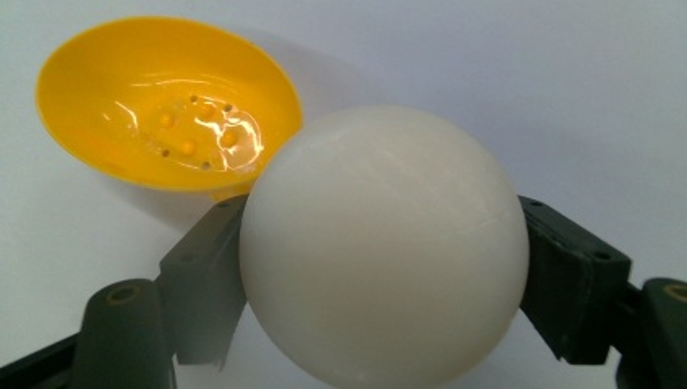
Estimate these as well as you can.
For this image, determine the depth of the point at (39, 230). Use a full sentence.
The point at (39, 230) appears at a camera distance of 20.8 cm.
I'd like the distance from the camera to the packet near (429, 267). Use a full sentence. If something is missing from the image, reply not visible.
not visible
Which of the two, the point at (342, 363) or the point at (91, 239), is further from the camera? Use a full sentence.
Between the point at (342, 363) and the point at (91, 239), the object deeper in the scene is the point at (91, 239).
